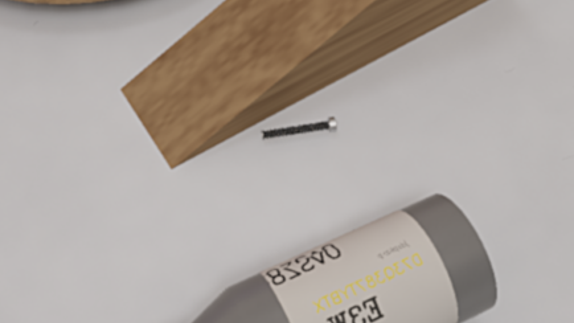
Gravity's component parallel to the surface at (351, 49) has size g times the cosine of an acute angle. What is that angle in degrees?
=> 0
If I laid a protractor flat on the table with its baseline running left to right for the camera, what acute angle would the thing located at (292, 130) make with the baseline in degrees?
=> 10
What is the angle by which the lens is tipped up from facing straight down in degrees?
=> 29
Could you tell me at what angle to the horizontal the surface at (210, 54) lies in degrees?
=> 25
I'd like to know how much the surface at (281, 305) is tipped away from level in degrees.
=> 7
